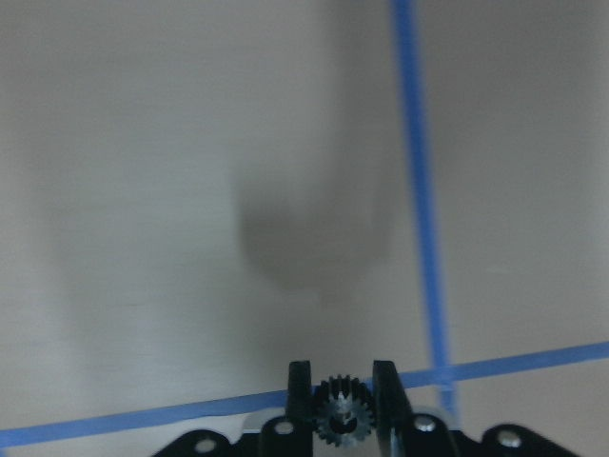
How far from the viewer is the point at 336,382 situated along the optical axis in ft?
0.50

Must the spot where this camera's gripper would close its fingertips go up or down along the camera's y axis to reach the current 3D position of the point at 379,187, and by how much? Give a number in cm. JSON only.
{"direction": "up", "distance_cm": 7.8}

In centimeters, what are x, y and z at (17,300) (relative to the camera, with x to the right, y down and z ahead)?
(-14.6, 3.6, 21.9)

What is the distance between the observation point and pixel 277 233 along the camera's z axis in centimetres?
21.9

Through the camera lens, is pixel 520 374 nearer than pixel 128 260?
No

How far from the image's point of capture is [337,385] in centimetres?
15.0

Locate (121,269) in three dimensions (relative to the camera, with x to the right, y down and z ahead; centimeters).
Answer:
(-9.3, 2.1, 21.9)

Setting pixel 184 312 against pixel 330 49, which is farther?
pixel 184 312

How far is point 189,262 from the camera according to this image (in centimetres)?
22.0

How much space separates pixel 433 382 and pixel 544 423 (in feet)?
0.24

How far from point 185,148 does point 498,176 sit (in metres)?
0.15

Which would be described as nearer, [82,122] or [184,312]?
[82,122]

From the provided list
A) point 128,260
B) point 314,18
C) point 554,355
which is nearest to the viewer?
point 314,18

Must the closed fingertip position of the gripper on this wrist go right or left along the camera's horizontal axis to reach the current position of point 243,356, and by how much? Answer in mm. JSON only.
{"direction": "left", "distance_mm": 47}

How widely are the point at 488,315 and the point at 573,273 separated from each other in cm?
5.0

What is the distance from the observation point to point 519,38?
0.20 m

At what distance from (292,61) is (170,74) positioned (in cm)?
5.6

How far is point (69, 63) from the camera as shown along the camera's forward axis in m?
0.20

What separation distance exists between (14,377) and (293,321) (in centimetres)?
14.8

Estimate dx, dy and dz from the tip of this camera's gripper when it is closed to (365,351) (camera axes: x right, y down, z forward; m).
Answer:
(0.019, 0.008, 0.076)

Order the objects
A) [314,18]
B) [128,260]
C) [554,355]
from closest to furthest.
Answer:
[314,18] < [128,260] < [554,355]

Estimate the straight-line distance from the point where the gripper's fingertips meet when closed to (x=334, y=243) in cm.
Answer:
8.0

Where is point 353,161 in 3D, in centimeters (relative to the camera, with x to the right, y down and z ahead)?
(2.2, -3.2, 21.3)

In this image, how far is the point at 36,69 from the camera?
0.642 feet

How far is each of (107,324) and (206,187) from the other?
89mm

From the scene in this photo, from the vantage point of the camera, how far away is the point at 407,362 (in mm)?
240

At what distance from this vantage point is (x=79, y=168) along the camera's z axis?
8.13 inches
